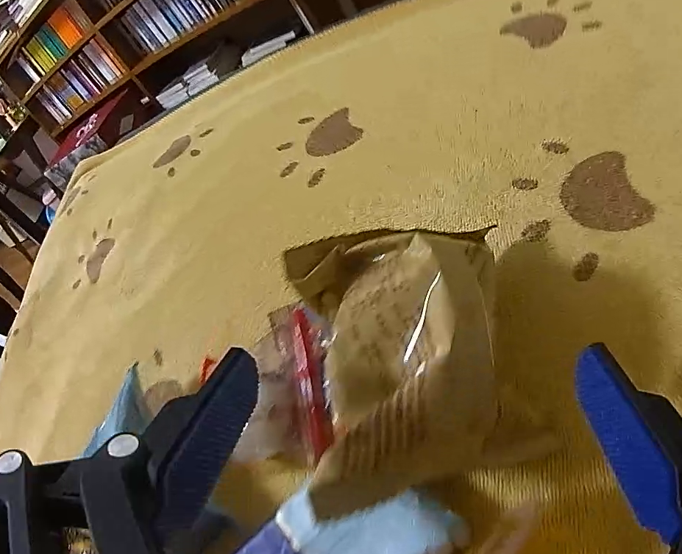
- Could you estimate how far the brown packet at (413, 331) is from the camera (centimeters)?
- Maybe 11.8 centimeters.
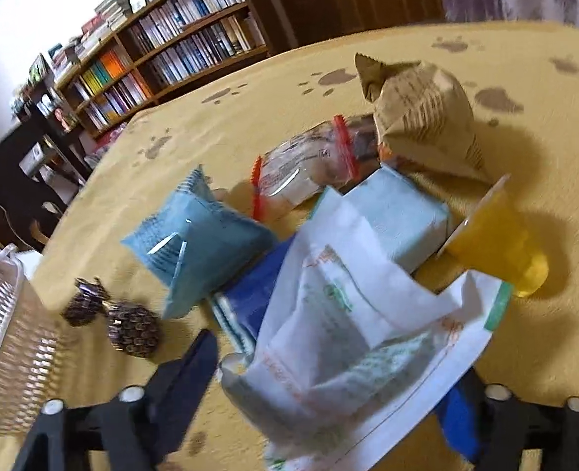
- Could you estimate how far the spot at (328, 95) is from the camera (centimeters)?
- Maybe 26.5 centimeters.
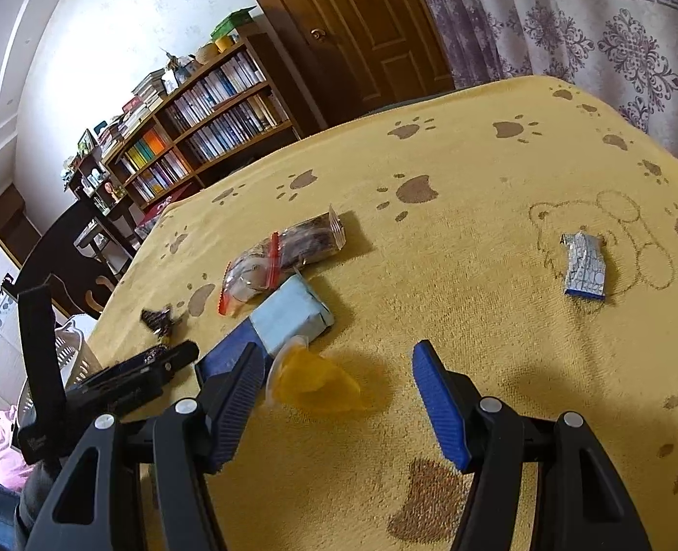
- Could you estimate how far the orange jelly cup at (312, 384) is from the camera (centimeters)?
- Maybe 15.4 centimeters.
